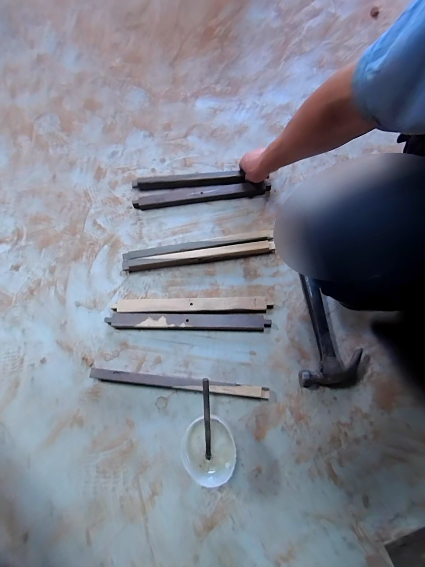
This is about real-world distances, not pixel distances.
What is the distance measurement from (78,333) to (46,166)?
1.694ft

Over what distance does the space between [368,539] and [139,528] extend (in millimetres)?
391

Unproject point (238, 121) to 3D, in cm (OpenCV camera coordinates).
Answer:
(7.9, -48.3, 80.5)

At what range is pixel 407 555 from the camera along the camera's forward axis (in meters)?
0.426

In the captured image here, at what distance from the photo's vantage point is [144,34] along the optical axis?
3.235 feet

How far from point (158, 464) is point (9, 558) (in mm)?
282

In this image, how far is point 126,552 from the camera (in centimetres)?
46.4

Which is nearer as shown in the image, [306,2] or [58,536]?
[58,536]

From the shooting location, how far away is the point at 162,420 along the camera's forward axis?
531mm

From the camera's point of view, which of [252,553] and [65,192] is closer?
[252,553]

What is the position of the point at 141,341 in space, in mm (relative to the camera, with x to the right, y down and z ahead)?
(-155, 127, 587)

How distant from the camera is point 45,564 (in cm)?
45.7

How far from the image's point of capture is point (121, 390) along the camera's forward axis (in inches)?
21.79

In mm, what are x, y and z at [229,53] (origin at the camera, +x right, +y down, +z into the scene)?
(58, -791, 928)

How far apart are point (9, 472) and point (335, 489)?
610 millimetres

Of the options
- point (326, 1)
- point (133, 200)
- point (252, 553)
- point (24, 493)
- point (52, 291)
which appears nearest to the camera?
point (252, 553)

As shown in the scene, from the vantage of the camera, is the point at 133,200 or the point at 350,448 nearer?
the point at 350,448

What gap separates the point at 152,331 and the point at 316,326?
1.158 ft

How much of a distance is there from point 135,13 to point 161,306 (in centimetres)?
120.4

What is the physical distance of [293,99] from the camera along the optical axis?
83.1 centimetres

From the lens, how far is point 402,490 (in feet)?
1.571

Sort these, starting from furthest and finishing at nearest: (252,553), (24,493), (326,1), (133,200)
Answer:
1. (326,1)
2. (133,200)
3. (24,493)
4. (252,553)

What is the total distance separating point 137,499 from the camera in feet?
1.616
